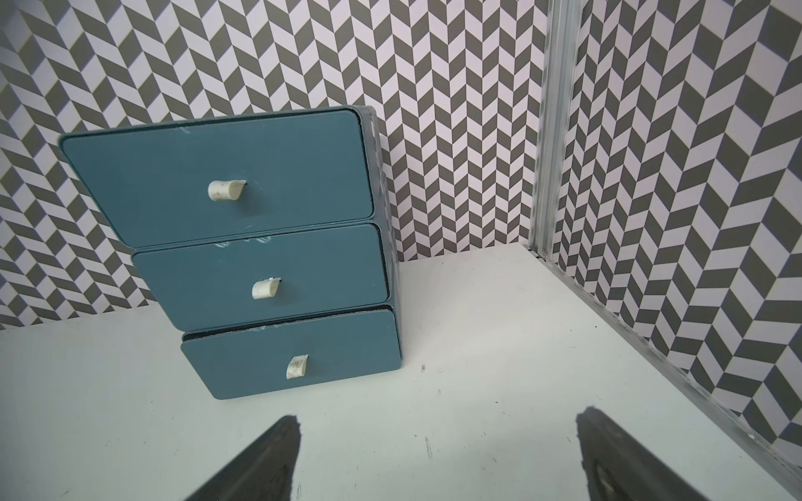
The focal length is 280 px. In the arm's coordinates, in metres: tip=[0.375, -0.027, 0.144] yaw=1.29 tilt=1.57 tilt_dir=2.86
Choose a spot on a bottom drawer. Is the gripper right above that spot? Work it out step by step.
Bottom drawer: pixel (295, 360)
Spot straight below the gripper: below the image
Gap right in the image ≈ -0.123 m
Gap up in the image ≈ 0.127 m
Image right, in the arm's axes = (cos(yaw), sin(yaw)) = (cos(1.29), sin(1.29)) = (0.277, 0.961)
Image up, in the arm's axes = (-sin(yaw), cos(yaw)) = (-0.961, 0.277)
Move = gap right × image right + gap up × image up = -0.123 × (0.277, 0.961) + 0.127 × (-0.961, 0.277) = (-0.156, -0.083) m
Target = tip + move = (0.375, -0.027) + (-0.156, -0.083) = (0.219, -0.110) m
Length of the move = √((-0.156)² + (-0.083)²) = 0.177 m
Lined up (within 0.02 m)? 0.177 ≥ 0.02, so no
